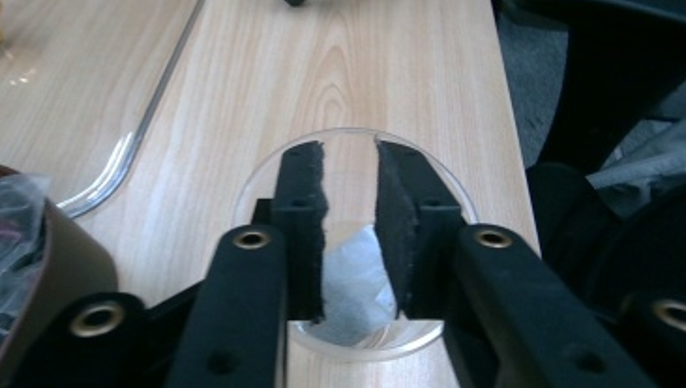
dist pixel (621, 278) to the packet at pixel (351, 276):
6.4 inches
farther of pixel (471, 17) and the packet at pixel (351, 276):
pixel (471, 17)
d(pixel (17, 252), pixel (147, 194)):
3.3 inches
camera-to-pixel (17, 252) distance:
5.5 inches
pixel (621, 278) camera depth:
9.2 inches
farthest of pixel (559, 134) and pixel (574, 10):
pixel (559, 134)
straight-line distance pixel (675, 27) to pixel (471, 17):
5.0 inches
